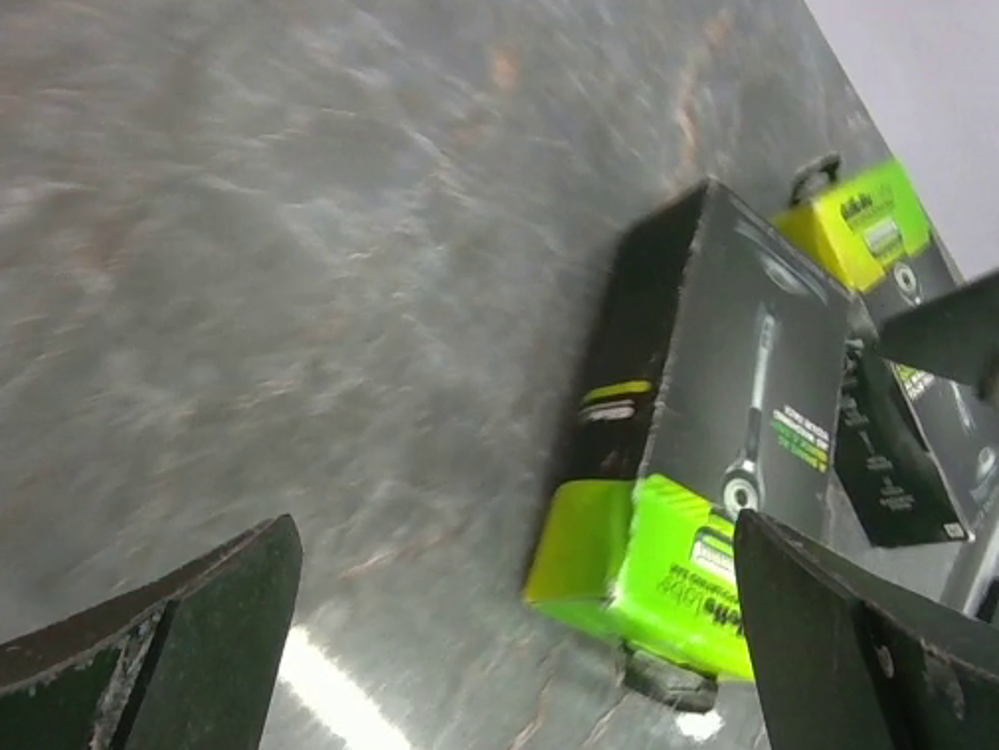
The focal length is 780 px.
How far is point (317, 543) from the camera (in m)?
0.251
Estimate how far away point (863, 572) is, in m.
0.109
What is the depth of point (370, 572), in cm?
25.9
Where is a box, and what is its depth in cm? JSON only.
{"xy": [713, 373], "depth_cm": 29.3}
